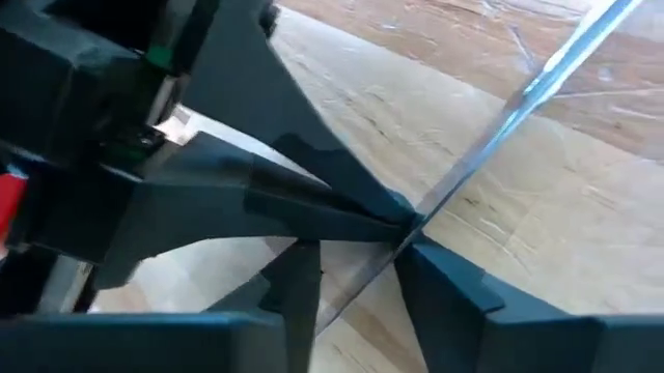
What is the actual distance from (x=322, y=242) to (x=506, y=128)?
0.218 ft

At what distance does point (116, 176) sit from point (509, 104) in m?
0.10

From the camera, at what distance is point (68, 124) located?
6.1 cm

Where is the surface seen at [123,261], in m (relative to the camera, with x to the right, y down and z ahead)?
(-0.052, 0.018, 0.084)

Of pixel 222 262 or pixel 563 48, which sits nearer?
pixel 563 48

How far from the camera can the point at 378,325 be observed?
0.331 feet

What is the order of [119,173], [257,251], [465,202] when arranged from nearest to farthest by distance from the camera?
1. [119,173]
2. [465,202]
3. [257,251]

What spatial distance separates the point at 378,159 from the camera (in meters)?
0.11

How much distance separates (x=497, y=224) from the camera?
0.09 m

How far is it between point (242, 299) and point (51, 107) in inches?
1.89

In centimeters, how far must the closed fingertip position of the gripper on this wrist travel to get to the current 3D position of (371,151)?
3.1

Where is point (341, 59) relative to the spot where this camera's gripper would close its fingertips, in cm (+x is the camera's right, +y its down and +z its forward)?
(-0.7, -6.6, 1.5)

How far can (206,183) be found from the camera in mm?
86

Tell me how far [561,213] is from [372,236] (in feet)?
0.17

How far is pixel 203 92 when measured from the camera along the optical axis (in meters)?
0.07

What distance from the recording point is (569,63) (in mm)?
92

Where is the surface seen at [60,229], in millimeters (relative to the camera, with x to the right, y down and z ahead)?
(-61, 9, 75)

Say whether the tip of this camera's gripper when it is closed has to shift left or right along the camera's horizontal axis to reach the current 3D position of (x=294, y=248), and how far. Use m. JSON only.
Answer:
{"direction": "left", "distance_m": 0.020}

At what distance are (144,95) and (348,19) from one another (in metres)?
0.08

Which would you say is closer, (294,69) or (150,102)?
(150,102)

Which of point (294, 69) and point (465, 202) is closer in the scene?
point (465, 202)

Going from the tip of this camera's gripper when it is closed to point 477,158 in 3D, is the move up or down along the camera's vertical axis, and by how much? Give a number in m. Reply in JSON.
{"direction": "up", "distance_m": 0.027}

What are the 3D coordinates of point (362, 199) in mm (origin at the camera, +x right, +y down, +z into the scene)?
(9, 3, 98)

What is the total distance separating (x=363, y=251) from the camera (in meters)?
0.11

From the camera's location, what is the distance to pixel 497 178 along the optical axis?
0.310 feet

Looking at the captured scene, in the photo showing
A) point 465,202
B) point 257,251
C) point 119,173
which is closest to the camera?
point 119,173

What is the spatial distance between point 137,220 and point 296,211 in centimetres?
4.0
